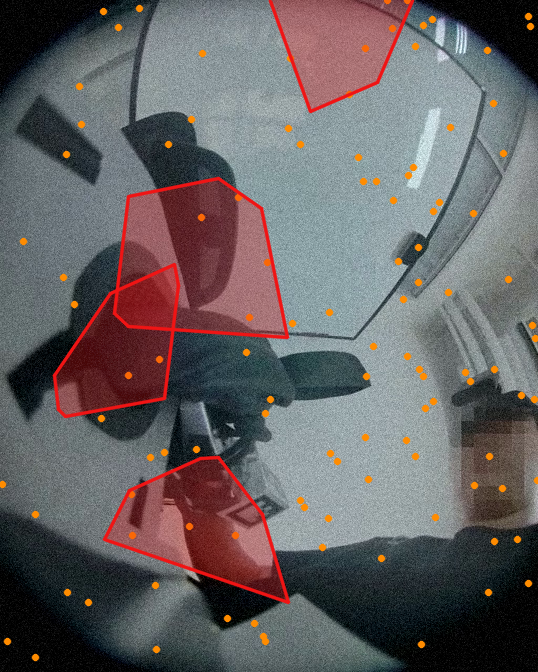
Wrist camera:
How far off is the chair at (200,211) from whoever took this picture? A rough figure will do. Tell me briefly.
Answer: 25 centimetres, roughly.
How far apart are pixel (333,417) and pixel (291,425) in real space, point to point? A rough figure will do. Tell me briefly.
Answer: Somewhere around 22 centimetres.
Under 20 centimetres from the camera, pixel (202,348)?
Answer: Yes
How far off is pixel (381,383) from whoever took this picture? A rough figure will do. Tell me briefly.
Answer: Roughly 82 centimetres.
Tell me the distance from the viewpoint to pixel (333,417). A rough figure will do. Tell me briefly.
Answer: Depth: 68 centimetres.
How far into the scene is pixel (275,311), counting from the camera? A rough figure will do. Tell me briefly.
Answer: 63 centimetres.
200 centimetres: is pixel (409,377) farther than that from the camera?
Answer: No
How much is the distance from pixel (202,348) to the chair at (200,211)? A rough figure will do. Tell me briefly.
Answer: My estimate is 32 centimetres.
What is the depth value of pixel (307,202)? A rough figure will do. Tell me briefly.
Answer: Around 32 centimetres.
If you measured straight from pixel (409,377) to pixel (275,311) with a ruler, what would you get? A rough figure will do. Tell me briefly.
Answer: approx 106 centimetres
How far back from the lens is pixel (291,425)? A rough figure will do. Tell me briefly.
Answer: I'd estimate 64 centimetres.
